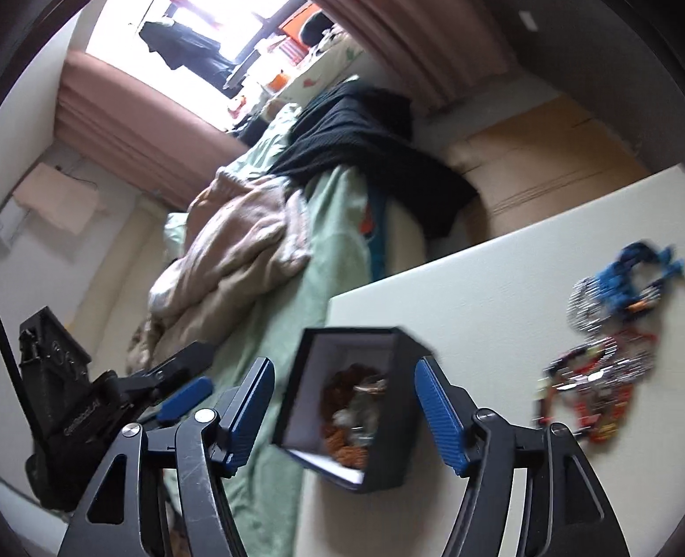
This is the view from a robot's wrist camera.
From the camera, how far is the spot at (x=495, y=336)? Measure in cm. About 17.0 centimetres from the camera.
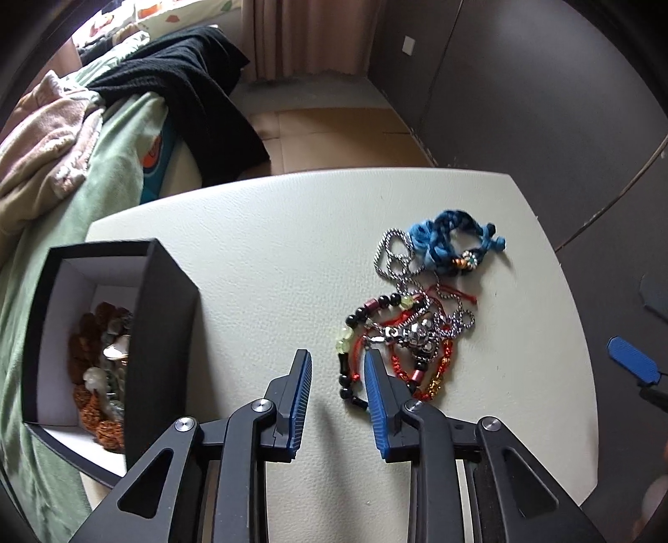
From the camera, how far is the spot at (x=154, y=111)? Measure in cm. About 28.0 centimetres from the camera.
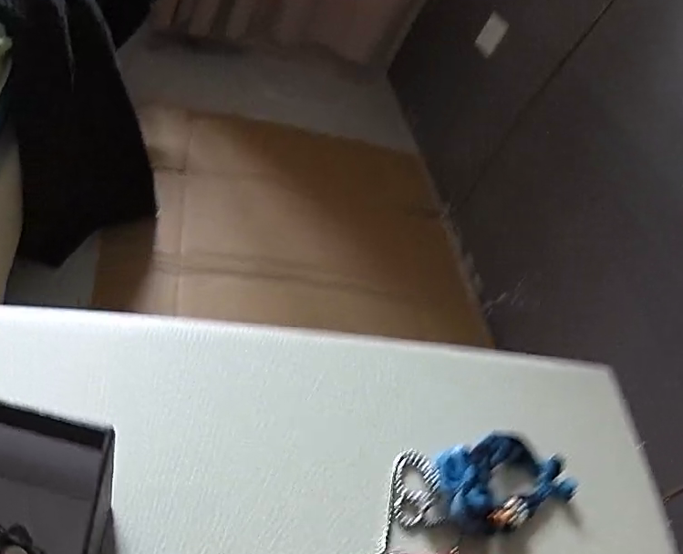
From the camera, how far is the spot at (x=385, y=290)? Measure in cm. About 96.5 centimetres from the camera.
